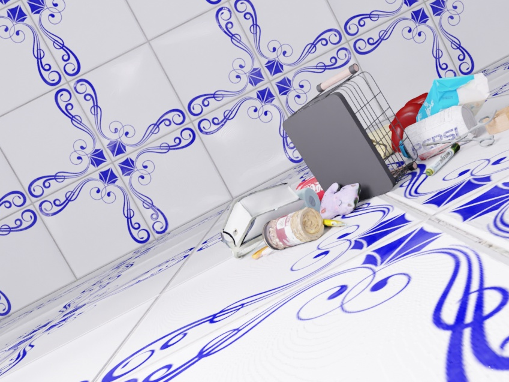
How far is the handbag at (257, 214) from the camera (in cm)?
106.4
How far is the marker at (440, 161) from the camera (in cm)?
100.4
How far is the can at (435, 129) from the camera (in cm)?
112.3
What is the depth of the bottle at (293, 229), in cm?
95.4
